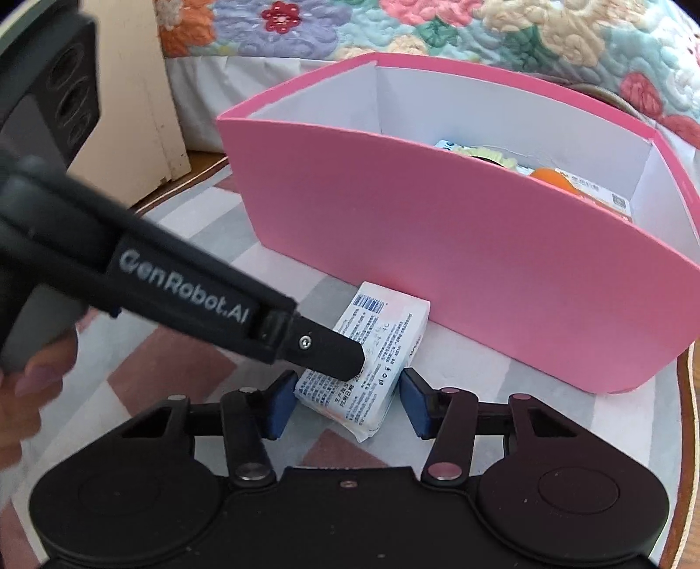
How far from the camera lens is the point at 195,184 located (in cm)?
33.7

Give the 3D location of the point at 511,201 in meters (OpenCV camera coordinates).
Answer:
(0.060, -0.038, 0.106)

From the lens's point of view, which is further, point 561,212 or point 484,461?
point 484,461

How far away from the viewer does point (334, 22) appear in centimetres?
27.1

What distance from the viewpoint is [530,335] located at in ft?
0.494

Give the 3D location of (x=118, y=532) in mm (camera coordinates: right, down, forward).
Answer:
(-37, 37, 32)

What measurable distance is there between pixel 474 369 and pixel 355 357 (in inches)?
3.22

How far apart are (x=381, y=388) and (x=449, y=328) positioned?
69mm

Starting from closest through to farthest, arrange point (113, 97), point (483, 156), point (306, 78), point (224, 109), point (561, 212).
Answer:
point (561, 212)
point (483, 156)
point (306, 78)
point (113, 97)
point (224, 109)

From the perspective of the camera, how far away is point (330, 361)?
0.118 m

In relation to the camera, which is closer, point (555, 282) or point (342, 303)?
point (555, 282)

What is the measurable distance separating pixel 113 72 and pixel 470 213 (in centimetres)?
37.7

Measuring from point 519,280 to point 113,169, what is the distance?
0.395m

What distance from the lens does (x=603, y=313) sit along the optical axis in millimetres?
110

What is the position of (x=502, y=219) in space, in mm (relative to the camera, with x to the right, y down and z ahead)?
(60, -32, 114)

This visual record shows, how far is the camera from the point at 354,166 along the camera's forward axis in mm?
137

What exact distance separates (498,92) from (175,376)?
13.27 inches

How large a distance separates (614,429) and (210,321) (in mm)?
213

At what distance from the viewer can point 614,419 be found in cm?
13.8

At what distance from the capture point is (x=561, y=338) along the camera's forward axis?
138 millimetres

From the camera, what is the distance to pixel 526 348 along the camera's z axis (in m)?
0.158

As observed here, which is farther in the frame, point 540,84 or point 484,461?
point 540,84

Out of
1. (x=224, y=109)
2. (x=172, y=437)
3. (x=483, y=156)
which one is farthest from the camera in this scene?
(x=224, y=109)
